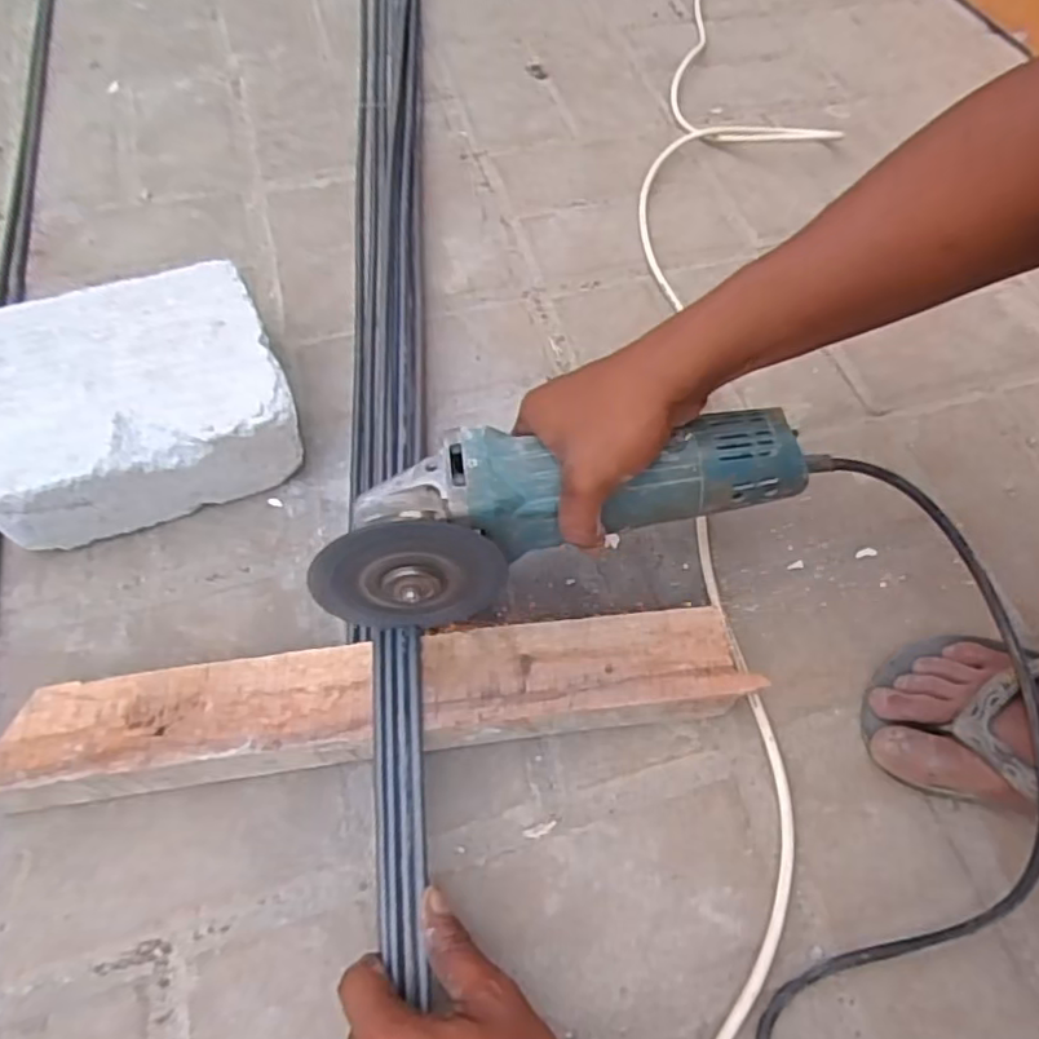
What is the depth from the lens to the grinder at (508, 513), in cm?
44.3
